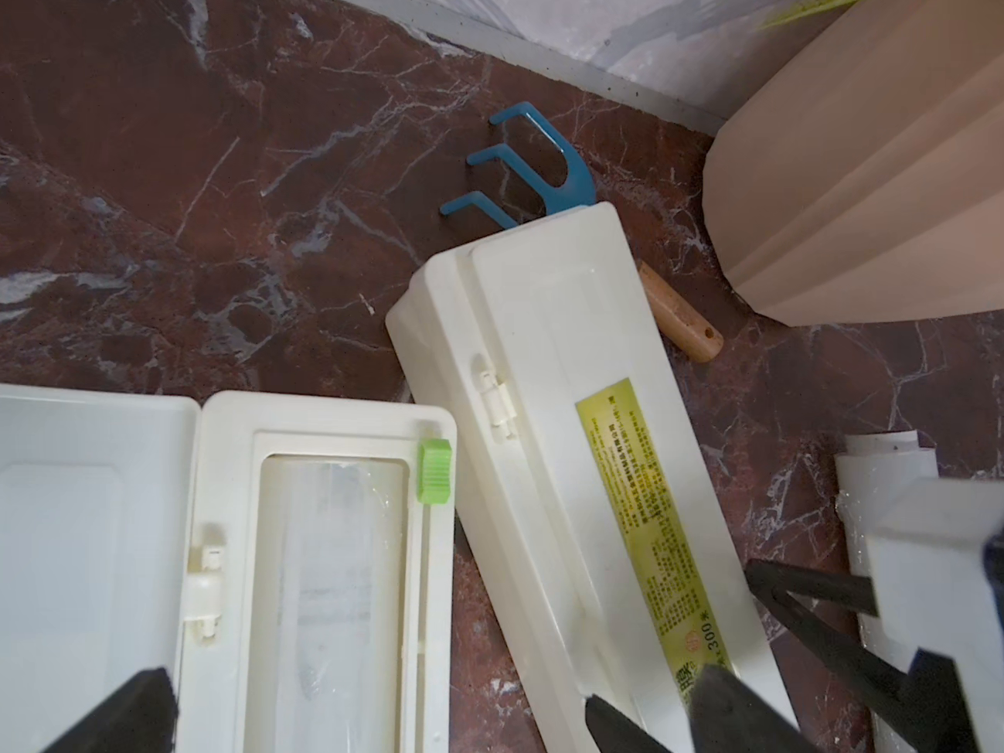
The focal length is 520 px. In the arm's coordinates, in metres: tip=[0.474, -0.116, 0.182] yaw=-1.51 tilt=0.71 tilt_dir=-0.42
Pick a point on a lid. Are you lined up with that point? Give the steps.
Lid: at (37, 585)
Going straight down, the gripper lands at: (328, 594)
Gap right in the image ≈ -0.085 m
Gap up in the image ≈ 0.010 m
Image right, in the arm's axes = (cos(yaw), sin(yaw)) = (cos(-1.51), sin(-1.51)) = (0.061, -0.998)
Image up, in the arm's axes = (-sin(yaw), cos(yaw)) = (0.998, 0.061)
Move = gap right * image right + gap up * image up = -0.085 * (0.061, -0.998) + 0.010 * (0.998, 0.061) = (0.005, 0.085) m
Target = tip + move = (0.474, -0.116) + (0.005, 0.085) = (0.479, -0.031) m
Distance to move = sqrt(0.005^2 + 0.085^2) = 0.085 m
Lined up (within 0.02 m)? 0.085 >= 0.02, so no
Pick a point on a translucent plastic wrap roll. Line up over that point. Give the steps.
Translucent plastic wrap roll: at (882, 459)
Going straight down, the gripper lands at: (328, 594)
Gap right in the image ≈ 0.381 m
Gap up in the image ≈ 0.051 m
Image right, in the arm's axes = (cos(yaw), sin(yaw)) = (cos(-1.51), sin(-1.51)) = (0.061, -0.998)
Image up, in the arm's axes = (-sin(yaw), cos(yaw)) = (0.998, 0.061)
Move = gap right * image right + gap up * image up = 0.381 * (0.061, -0.998) + 0.051 * (0.998, 0.061) = (0.074, -0.377) m
Target = tip + move = (0.474, -0.116) + (0.074, -0.377) = (0.548, -0.493) m
Distance to move = sqrt(0.074^2 + (-0.377)^2) = 0.384 m
Lined up before the move (within 0.02 m)? 0.384 >= 0.02, so no
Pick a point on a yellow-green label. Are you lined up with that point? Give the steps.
Yellow-green label: at (609, 411)
Going straight down, the gripper lands at: (328, 594)
Gap right in the image ≈ 0.109 m
Gap up in the image ≈ 0.063 m
Image right, in the arm's axes = (cos(yaw), sin(yaw)) = (cos(-1.51), sin(-1.51)) = (0.061, -0.998)
Image up, in the arm's axes = (-sin(yaw), cos(yaw)) = (0.998, 0.061)
Move = gap right * image right + gap up * image up = 0.109 * (0.061, -0.998) + 0.063 * (0.998, 0.061) = (0.070, -0.105) m
Target = tip + move = (0.474, -0.116) + (0.070, -0.105) = (0.544, -0.221) m
Distance to move = sqrt(0.070^2 + (-0.105)^2) = 0.126 m
Lined up (within 0.02 m)? 0.126 >= 0.02, so no
